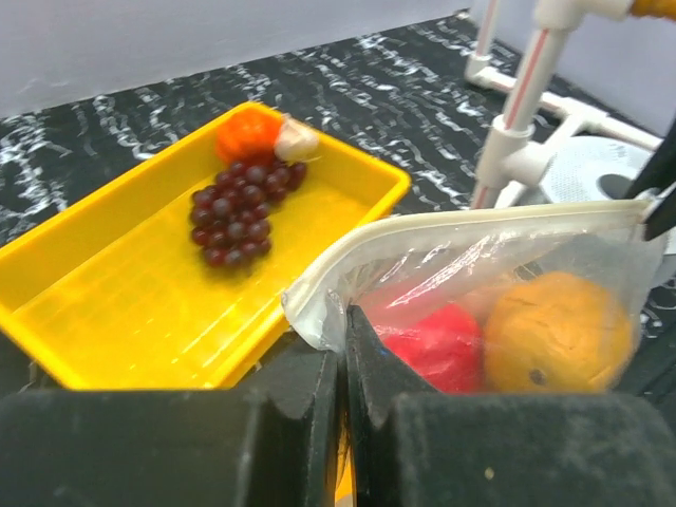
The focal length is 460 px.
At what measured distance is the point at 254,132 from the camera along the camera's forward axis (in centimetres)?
53.5

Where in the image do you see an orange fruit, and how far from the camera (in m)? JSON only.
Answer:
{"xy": [557, 333], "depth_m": 0.180}

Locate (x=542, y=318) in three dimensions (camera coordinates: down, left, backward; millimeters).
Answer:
(26, -82, -181)

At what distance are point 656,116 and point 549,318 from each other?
789 mm

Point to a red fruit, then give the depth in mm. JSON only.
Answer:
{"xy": [438, 342], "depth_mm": 168}

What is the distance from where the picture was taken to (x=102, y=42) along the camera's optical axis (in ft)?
2.13

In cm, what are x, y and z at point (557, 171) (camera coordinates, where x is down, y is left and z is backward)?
(-9.6, -25.8, -52.9)

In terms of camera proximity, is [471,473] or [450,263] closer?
[471,473]

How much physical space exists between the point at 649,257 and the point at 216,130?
473 millimetres

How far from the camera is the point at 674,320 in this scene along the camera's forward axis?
48.1 cm

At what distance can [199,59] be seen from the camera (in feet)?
2.43

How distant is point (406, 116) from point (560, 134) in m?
0.23

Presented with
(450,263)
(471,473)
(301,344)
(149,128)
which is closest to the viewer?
(471,473)

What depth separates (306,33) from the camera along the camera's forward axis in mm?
816

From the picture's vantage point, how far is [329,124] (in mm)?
677

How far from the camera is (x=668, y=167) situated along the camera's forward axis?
19.2cm

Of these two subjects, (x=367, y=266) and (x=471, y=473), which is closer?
(x=471, y=473)

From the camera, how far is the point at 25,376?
40.1cm

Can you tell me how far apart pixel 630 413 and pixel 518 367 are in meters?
0.16
